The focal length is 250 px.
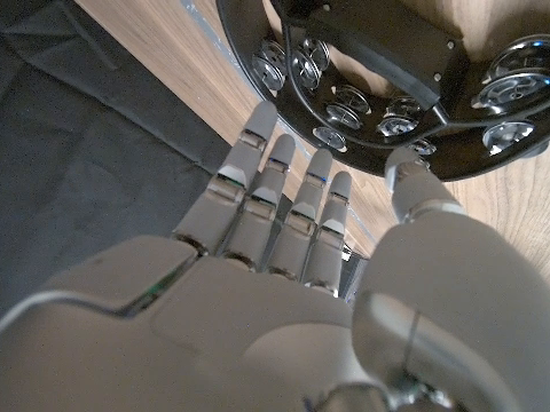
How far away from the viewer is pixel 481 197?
26.9 centimetres

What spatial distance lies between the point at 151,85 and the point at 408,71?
498 millimetres

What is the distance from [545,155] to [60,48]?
619mm

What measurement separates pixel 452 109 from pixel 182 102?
51.9 cm

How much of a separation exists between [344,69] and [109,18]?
1.221ft

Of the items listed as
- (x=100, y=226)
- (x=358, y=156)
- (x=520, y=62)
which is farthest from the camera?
(x=100, y=226)

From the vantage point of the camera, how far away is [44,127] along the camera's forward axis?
0.446 meters

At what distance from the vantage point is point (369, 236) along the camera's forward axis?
2.273 feet

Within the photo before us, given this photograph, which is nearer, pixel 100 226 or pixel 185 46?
pixel 185 46

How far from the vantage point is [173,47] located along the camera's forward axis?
376 millimetres

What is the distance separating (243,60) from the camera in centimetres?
22.2

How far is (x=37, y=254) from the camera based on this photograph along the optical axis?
0.473 meters

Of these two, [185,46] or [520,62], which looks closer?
[520,62]

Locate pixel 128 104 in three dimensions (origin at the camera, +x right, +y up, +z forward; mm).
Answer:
(-256, 166, 502)

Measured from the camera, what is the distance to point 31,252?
469 millimetres

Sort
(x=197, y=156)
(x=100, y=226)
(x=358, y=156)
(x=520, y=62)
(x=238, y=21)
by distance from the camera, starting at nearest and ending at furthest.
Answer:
(x=520, y=62) < (x=238, y=21) < (x=358, y=156) < (x=100, y=226) < (x=197, y=156)

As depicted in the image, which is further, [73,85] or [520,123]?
[73,85]

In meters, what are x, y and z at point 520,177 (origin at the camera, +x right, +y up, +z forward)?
(0.233, 0.025, 0.213)

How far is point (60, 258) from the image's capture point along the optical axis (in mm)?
493

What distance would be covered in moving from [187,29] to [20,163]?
329 mm

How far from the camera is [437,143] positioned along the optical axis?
222 millimetres

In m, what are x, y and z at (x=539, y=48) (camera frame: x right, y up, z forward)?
(0.139, 0.077, 0.119)

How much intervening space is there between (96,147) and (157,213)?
0.495 ft
